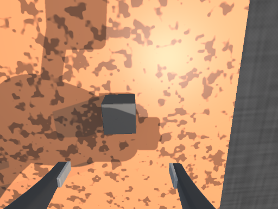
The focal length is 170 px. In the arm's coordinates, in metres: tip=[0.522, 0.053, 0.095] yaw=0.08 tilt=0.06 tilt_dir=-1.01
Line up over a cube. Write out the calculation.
Cube: pixel (119, 114)
Going straight down, the gripper lands at: (123, 138)
Gap right in the image ≈ -0.002 m
Gap up in the image ≈ 0.035 m
Image right, in the arm's axes = (cos(yaw), sin(yaw)) = (cos(0.08), sin(0.08)) = (0.997, 0.080)
Image up, in the arm's axes = (-sin(yaw), cos(yaw)) = (-0.080, 0.997)
Move = gap right * image right + gap up * image up = -0.002 * (0.997, 0.080) + 0.035 * (-0.080, 0.997) = (-0.005, 0.035) m
New position = tip + move = (0.522, 0.053) + (-0.005, 0.035) = (0.517, 0.088) m
Distance to move = sqrt((-0.005)^2 + 0.035^2) = 0.035 m
Lined up before the move (within 0.02 m)? 0.035 >= 0.02, so no
